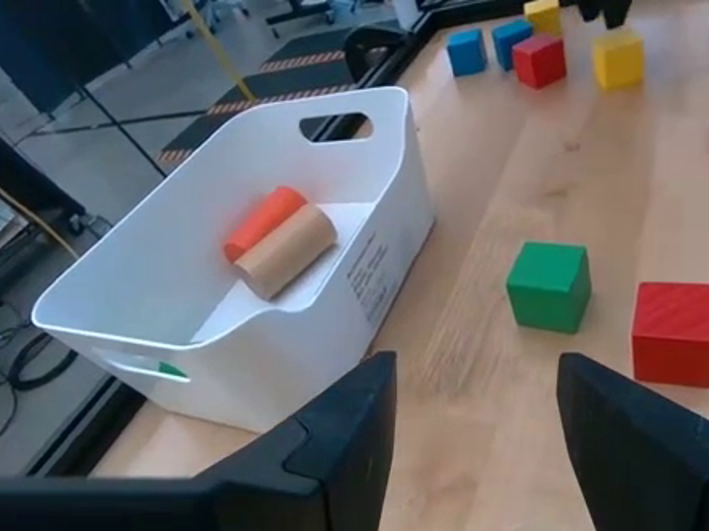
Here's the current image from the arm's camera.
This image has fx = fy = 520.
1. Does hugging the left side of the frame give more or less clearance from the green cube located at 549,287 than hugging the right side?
more
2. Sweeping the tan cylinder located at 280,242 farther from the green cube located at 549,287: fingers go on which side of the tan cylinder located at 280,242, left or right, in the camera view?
right
